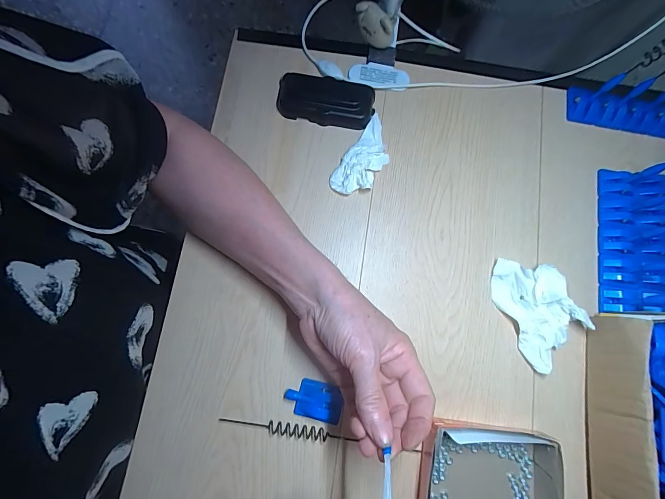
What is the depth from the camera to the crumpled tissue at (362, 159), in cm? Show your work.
Opposite edges: (380, 120), (333, 191)
Physical size parallel to the image plane ≈ 9.5 cm
Size in the image = √((380 - 333)² + (191 - 120)²) = 85 px
Focal length ≈ 330 px
Depth = focal length × physical size / size in the image = 330 × 9.5 / 85 = 36.9 cm
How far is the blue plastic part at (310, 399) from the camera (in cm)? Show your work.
Opposite edges: (285, 392), (342, 408)
Physical size parallel to the image plane ≈ 5.8 cm
Size in the image = √((342 - 285)² + (408 - 392)²) = 59 px
Depth = focal length × physical size / size in the image = 330 × 5.8 / 59 = 32.4 cm
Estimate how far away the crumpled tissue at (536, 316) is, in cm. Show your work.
Opposite edges: (492, 271), (552, 367)
Physical size parallel to the image plane ≈ 11.8 cm
Size in the image = √((552 - 492)² + (367 - 271)²) = 113 px
Depth = focal length × physical size / size in the image = 330 × 11.8 / 113 = 34.5 cm
